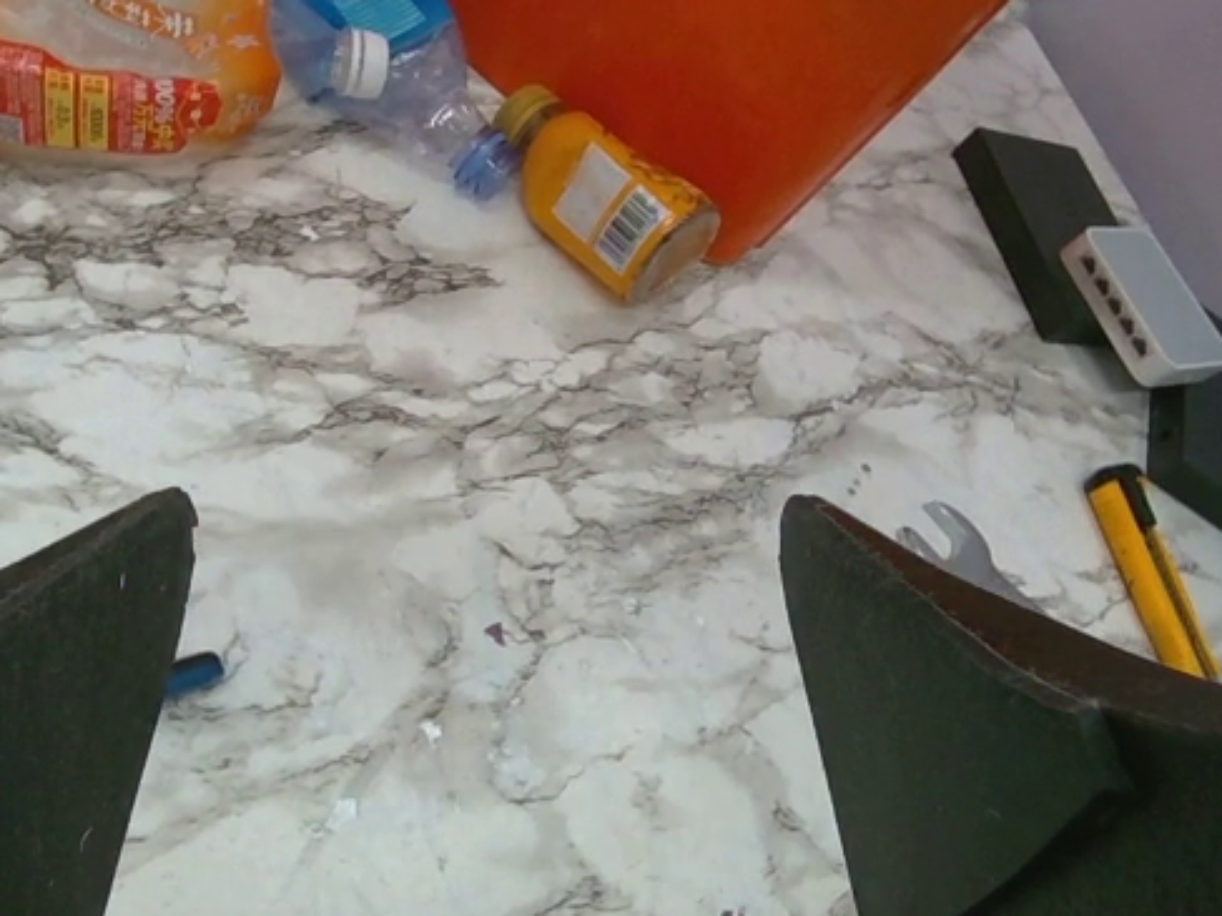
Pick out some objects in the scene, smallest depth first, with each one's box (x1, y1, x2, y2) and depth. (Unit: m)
1. blue pen: [166, 652, 226, 700]; 0.321 m
2. orange bottle: [494, 85, 718, 304]; 0.450 m
3. yellow utility knife: [1087, 464, 1219, 680]; 0.539 m
4. black rectangular block: [954, 128, 1117, 346]; 0.647 m

